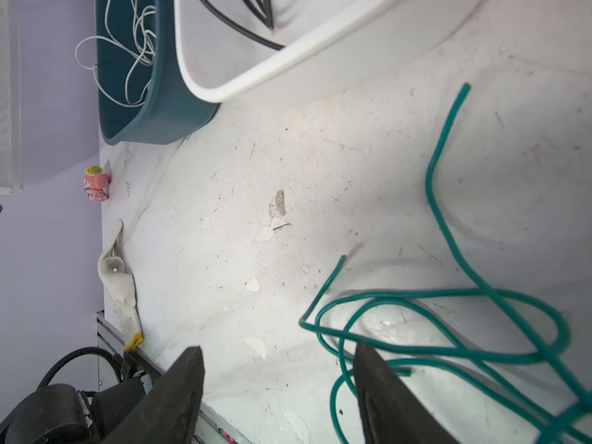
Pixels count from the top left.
On which side of the gripper's jaws does the teal bin at (172, 113) appear in the photo, left or right? -> Left.
If the robot picked up the teal bin at (172, 113) and carried it to the white tub at (261, 73), would that object end up farther from the camera or closer to it than where it started? -> Closer.
The teal bin at (172, 113) doesn't move. Which way, right or left, does the white tub at (261, 73) need to travel in the image to reach it? -> Left.
In the photo, which way is toward the teal bin at (172, 113) for the gripper, vertically speaking? -> Up.
